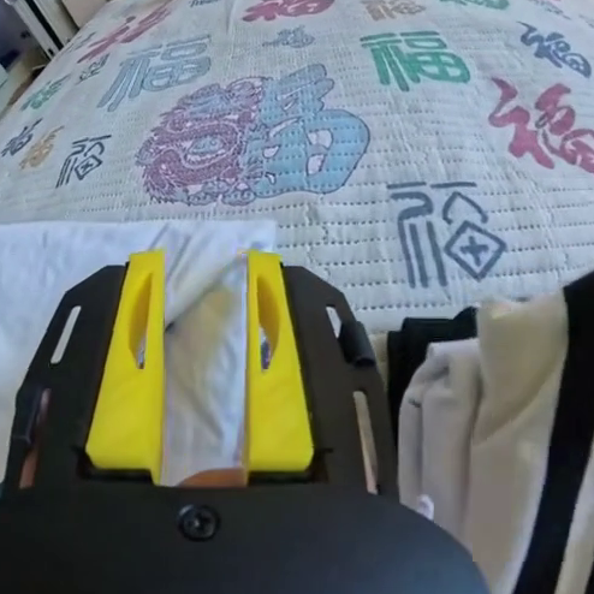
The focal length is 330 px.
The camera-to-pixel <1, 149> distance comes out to 35.6 cm.
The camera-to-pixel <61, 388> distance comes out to 6.1 cm.
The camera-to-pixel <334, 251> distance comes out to 21.1 cm.
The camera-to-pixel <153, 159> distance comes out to 26.6 cm.
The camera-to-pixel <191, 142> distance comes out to 26.9 cm.
